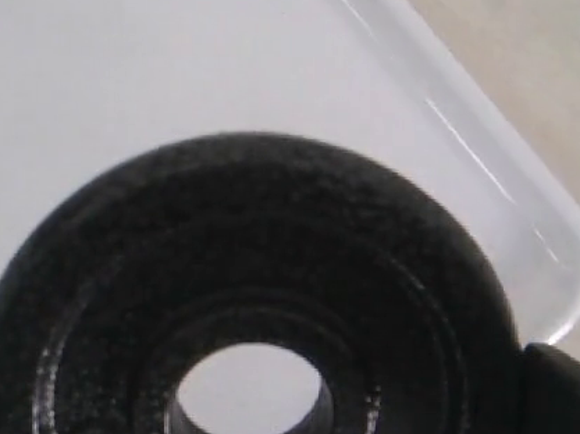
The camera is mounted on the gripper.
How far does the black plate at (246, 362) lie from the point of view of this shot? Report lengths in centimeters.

The black plate at (246, 362) sits about 10.6 centimeters away.

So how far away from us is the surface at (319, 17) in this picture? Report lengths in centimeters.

It's about 24.8 centimeters away.

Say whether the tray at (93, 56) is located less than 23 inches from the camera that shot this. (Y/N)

Y

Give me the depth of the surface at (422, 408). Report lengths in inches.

Roughly 4.0 inches from the viewpoint.

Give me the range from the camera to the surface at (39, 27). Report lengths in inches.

I'd estimate 9.4 inches.

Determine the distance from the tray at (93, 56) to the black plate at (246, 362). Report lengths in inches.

Somewhere around 6.7 inches.

